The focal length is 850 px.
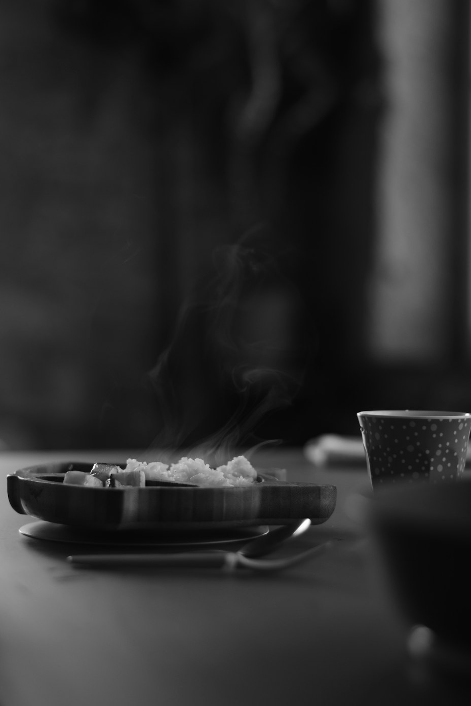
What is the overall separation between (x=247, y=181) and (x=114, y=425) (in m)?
1.05

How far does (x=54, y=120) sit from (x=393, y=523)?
301 centimetres

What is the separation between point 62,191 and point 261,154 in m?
0.76

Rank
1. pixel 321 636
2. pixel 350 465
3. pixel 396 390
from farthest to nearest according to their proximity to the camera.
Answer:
pixel 396 390, pixel 350 465, pixel 321 636

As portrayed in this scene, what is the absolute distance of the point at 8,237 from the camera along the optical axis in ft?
10.2

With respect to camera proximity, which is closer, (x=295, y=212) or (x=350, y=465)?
(x=350, y=465)

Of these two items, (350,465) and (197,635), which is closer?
(197,635)

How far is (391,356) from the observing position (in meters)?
2.95

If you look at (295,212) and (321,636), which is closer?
(321,636)

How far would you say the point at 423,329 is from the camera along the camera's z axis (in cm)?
290

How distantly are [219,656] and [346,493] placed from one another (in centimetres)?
58

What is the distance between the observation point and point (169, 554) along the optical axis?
63 centimetres

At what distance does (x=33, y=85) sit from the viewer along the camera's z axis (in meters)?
3.14

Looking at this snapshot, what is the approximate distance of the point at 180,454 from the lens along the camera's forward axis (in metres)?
1.48

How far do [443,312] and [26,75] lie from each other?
5.74 feet

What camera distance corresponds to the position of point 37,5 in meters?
3.14

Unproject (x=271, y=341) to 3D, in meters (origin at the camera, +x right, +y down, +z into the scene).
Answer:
(0.13, -0.04, 3.14)

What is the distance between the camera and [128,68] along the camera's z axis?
3186 millimetres

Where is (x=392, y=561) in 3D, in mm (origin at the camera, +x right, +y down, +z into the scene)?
(72, 96, 391)

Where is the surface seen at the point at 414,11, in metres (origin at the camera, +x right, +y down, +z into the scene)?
(0.61, -1.16, 2.87)

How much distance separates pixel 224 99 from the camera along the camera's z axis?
125 inches

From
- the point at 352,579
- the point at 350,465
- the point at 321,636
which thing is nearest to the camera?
the point at 321,636

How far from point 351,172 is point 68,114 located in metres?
1.07
